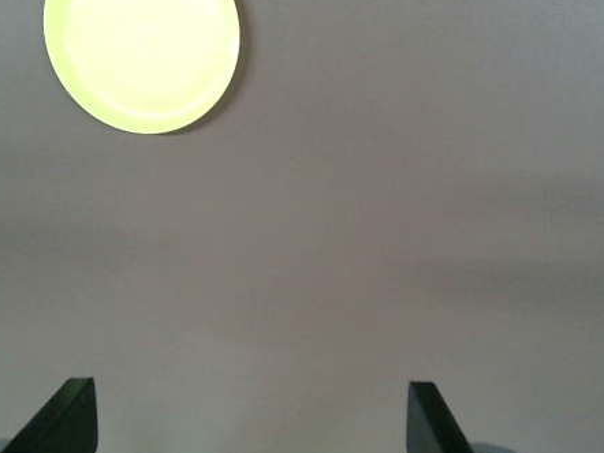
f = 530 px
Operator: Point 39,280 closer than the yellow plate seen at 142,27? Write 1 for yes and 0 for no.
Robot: 0
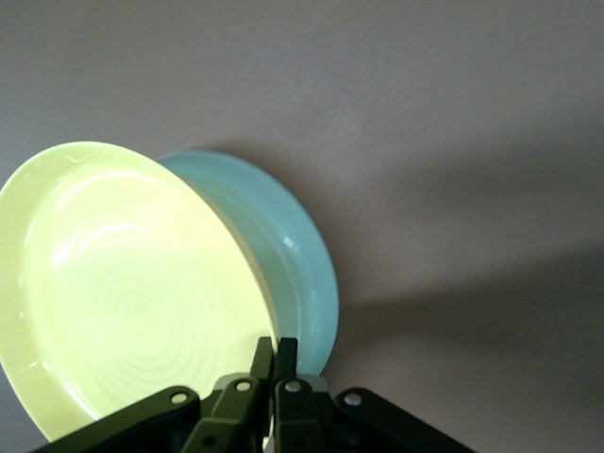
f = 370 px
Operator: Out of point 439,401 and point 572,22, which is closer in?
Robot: point 572,22
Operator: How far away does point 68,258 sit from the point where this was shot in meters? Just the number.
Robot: 0.193
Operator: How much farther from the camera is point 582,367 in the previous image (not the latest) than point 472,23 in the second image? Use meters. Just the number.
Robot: 0.406
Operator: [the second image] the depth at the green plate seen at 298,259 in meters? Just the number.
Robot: 0.214
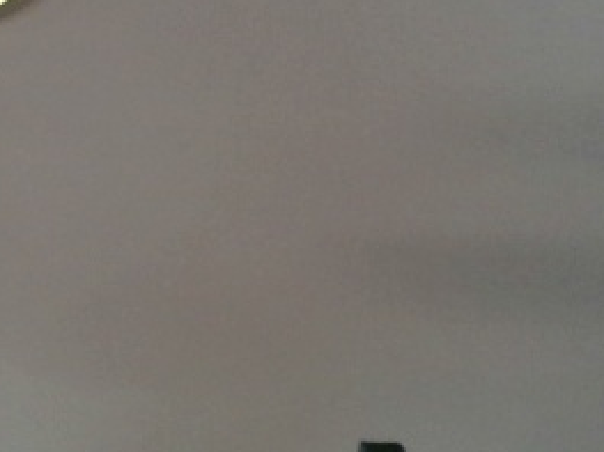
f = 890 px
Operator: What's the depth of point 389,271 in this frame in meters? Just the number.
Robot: 0.565
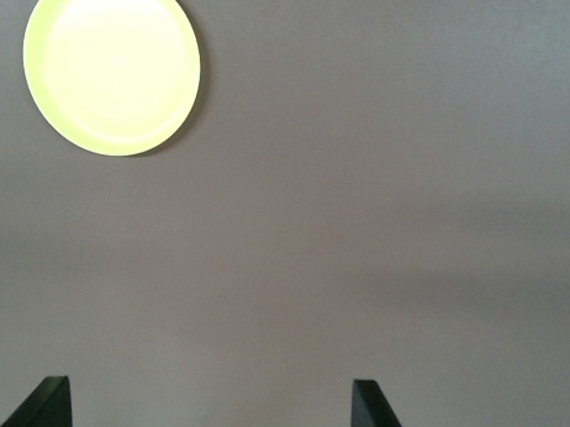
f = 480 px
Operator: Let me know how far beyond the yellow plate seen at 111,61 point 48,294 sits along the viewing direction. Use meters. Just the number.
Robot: 0.077
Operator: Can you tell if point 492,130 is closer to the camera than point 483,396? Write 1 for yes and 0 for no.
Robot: 1
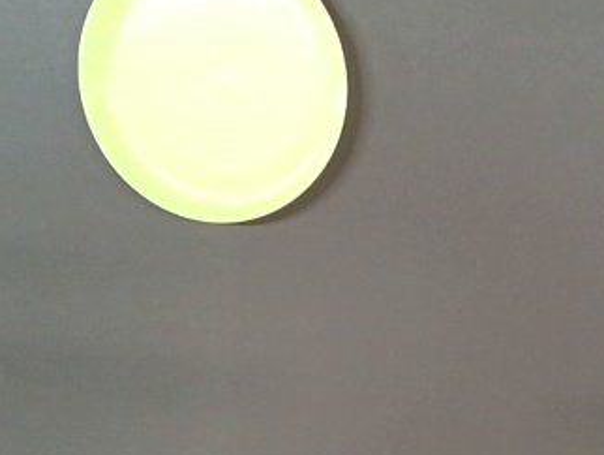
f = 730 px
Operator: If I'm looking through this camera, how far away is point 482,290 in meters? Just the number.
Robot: 0.510
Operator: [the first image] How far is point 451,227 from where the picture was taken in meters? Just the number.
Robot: 0.532
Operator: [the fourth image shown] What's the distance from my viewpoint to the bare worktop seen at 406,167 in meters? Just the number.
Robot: 0.517
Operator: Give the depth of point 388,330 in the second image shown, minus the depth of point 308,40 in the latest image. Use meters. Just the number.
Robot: -0.299
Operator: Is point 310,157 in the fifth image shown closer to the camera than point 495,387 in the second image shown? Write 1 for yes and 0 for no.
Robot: 0
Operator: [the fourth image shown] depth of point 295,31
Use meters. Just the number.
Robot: 0.481
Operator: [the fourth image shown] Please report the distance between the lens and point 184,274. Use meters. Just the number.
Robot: 0.553
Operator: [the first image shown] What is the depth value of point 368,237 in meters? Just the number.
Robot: 0.542
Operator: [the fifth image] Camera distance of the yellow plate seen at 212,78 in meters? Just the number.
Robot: 0.529
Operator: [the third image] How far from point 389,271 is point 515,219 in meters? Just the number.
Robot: 0.081
